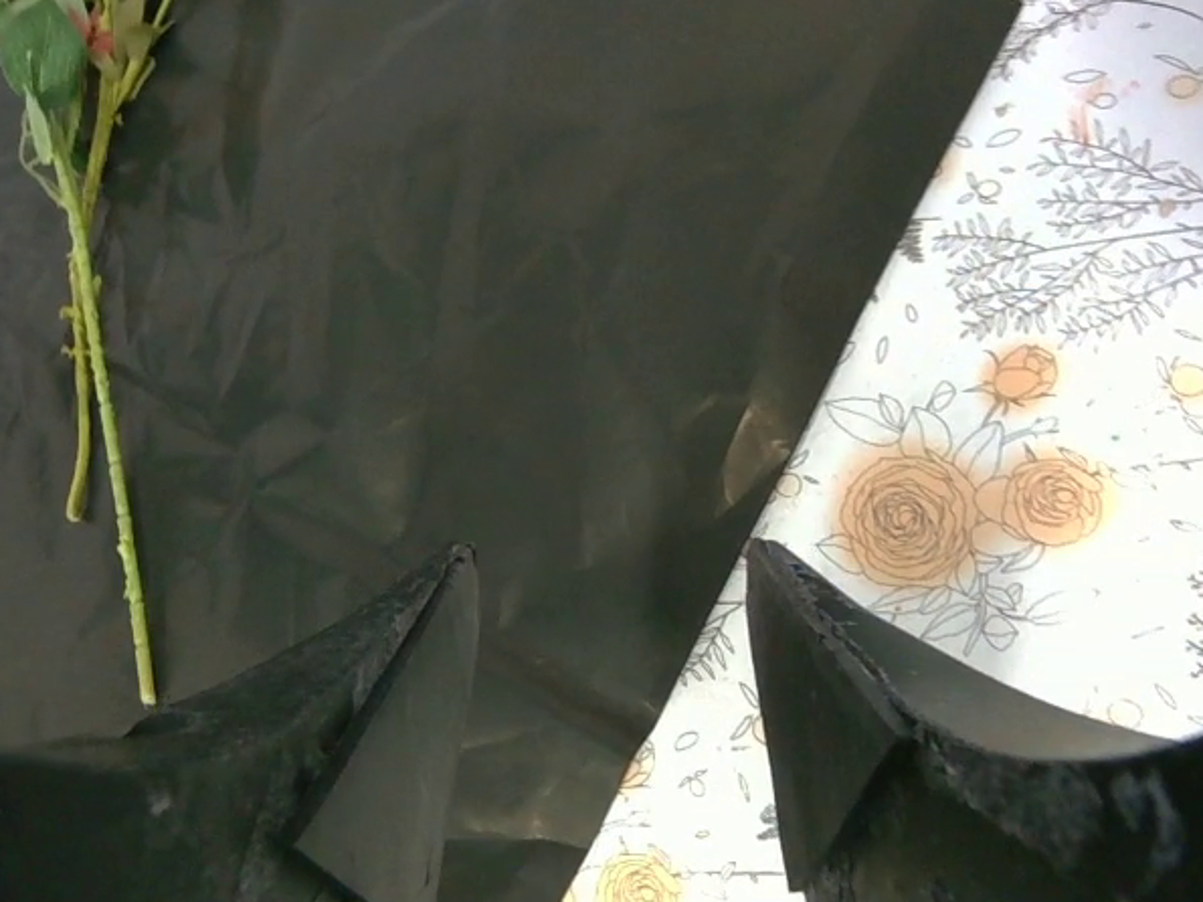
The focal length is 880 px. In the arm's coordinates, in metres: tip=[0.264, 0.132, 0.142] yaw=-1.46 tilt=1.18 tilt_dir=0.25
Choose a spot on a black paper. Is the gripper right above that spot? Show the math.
Black paper: pixel (514, 191)
Where the gripper would land: (753, 626)
Gap right in the image ≈ -0.080 m
Gap up in the image ≈ 0.164 m
Image right, in the arm's axes = (cos(yaw), sin(yaw)) = (cos(-1.46), sin(-1.46)) = (0.111, -0.994)
Image up, in the arm's axes = (-sin(yaw), cos(yaw)) = (0.994, 0.111)
Move = gap right × image right + gap up × image up = -0.080 × (0.111, -0.994) + 0.164 × (0.994, 0.111) = (0.154, 0.098) m
Goal = tip + move = (0.264, 0.132) + (0.154, 0.098) = (0.418, 0.230) m
Length of the move = √(0.154² + 0.098²) = 0.183 m
Lined up (within 0.02 m)? 0.183 ≥ 0.02, so no
